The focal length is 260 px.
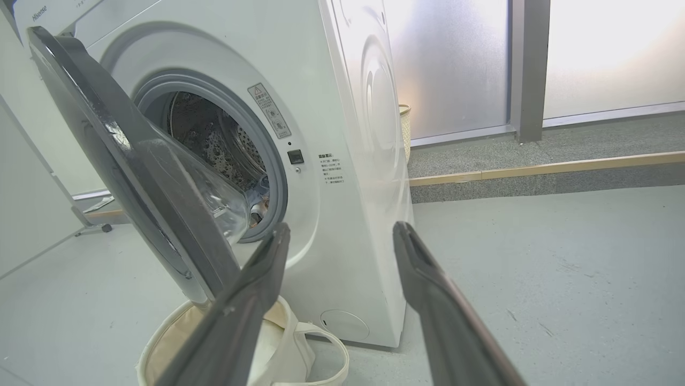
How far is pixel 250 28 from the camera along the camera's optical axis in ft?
0.997

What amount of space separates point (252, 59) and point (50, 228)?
186.7 centimetres

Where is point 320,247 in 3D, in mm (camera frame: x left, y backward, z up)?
(34, -447, -98)

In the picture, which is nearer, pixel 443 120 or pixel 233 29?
pixel 233 29

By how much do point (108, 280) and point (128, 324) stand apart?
0.374 metres

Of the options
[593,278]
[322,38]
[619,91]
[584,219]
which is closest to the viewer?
[322,38]

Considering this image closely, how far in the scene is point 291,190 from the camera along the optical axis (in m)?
0.426

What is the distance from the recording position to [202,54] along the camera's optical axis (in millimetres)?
347

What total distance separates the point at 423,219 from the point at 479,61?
0.653 meters

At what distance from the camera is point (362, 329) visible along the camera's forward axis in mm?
528

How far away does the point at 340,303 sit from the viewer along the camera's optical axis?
1.652ft

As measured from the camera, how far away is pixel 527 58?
863mm

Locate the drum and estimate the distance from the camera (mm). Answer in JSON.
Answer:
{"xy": [214, 139], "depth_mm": 744}

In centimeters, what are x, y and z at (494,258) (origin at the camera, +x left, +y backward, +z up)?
(-41.3, -69.9, -18.4)

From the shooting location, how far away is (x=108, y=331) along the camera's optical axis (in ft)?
2.626

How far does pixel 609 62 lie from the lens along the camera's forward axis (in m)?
0.866

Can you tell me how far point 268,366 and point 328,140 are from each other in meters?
0.337

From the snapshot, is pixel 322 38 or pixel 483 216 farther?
pixel 483 216
